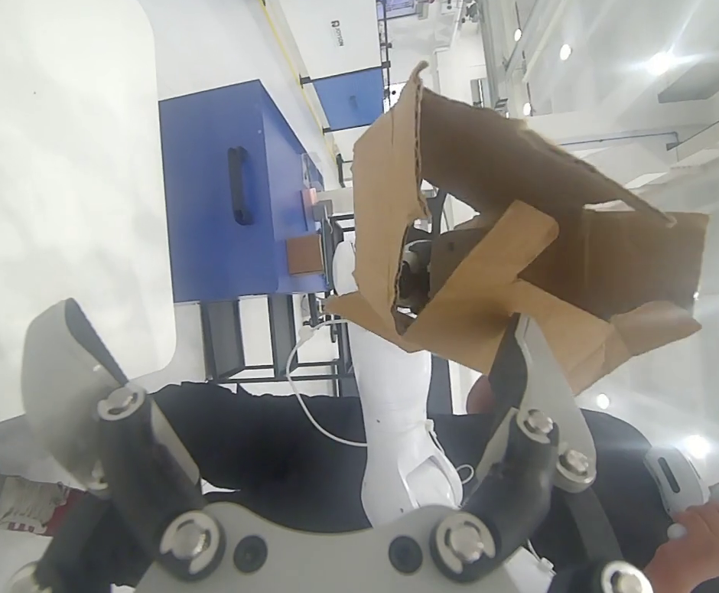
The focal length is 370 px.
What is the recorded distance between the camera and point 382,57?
4.424 m

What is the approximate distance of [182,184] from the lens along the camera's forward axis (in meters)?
0.663

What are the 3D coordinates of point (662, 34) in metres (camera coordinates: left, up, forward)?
(-3.714, 3.200, 4.393)

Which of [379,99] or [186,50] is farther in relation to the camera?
[379,99]

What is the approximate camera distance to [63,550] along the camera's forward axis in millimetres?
67

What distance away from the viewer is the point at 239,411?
776 mm

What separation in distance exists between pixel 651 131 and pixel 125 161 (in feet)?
23.454

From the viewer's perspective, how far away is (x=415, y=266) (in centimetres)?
24.5

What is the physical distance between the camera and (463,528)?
0.063 metres

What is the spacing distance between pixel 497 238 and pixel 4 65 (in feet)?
1.647

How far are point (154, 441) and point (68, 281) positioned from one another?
0.428 metres

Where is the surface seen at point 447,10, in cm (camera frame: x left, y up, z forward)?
(-148.7, 483.8, 616.1)

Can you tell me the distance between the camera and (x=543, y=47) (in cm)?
563.3

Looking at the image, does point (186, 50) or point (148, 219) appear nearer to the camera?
point (148, 219)

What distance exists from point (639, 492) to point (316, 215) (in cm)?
93.1

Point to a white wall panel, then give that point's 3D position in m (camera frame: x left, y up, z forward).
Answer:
[353,62], at (0.068, 2.855, 4.439)

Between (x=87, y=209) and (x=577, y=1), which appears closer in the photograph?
(x=87, y=209)

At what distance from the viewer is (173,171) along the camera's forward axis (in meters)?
0.665
